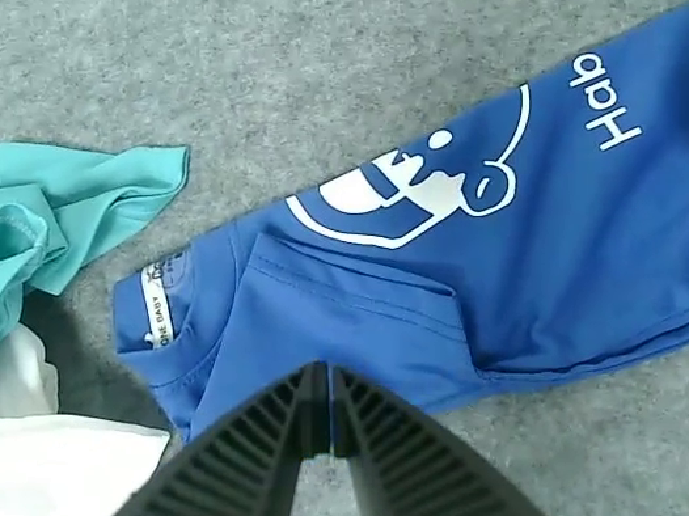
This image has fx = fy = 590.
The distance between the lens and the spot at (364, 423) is 10.9 centimeters.
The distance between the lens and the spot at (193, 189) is 31.5 centimeters.
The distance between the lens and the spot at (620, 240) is 27.2 centimeters.
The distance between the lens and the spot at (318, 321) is 27.5 centimeters.
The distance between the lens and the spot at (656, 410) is 26.9 centimeters.
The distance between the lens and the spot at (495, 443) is 27.6 centimeters.
